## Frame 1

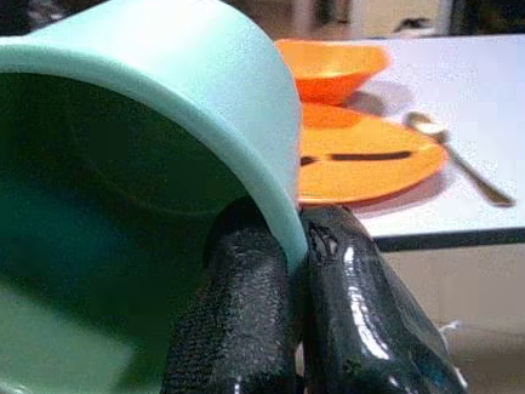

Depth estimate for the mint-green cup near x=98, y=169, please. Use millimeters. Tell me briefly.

Roughly 144 mm.

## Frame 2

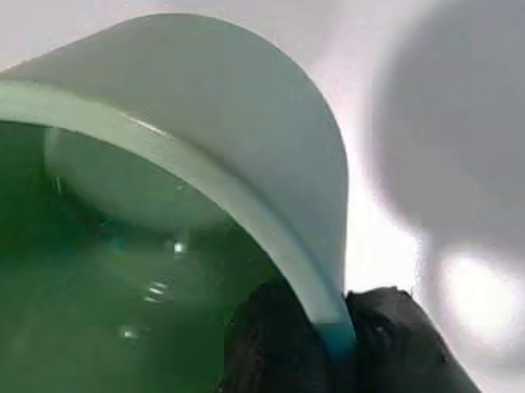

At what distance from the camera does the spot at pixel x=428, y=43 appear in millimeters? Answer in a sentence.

I'd say 212 mm.

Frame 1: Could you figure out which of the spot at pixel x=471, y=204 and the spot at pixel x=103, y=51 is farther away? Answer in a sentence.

That's the spot at pixel x=471, y=204.

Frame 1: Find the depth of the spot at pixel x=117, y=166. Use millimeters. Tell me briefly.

Around 144 mm.

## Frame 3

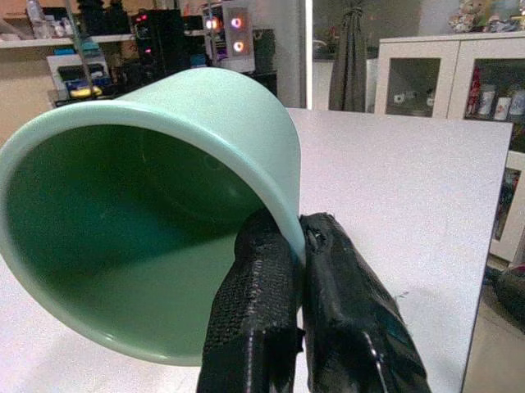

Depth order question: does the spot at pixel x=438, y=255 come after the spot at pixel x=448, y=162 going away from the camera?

Nope.

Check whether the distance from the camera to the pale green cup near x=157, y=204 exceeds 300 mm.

Nope.

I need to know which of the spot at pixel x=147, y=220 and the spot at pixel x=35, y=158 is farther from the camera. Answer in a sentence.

It's the spot at pixel x=147, y=220.

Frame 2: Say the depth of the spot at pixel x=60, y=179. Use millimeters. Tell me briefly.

155 mm from the camera.

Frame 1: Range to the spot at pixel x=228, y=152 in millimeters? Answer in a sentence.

I'd say 71 mm.

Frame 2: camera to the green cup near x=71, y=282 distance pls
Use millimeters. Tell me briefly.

About 154 mm from the camera.

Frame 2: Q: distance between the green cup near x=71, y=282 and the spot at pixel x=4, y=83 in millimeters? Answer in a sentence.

My estimate is 92 mm.

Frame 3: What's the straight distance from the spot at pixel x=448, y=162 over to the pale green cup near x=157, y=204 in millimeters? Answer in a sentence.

That's roughly 550 mm.

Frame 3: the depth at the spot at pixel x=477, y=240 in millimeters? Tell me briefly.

Close to 358 mm.

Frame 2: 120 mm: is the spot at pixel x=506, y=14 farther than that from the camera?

Yep.

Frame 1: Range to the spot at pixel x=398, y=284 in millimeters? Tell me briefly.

Somewhere near 70 mm.

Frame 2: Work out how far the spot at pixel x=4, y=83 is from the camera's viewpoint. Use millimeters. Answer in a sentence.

Its depth is about 70 mm.

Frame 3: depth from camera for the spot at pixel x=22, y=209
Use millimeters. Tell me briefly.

Estimated at 80 mm.

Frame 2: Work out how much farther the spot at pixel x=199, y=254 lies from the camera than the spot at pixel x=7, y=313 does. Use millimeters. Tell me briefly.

28 mm behind.

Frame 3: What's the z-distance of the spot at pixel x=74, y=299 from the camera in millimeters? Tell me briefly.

Looks like 93 mm.

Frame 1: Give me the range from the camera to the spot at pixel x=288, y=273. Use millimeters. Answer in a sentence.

The depth is 73 mm.

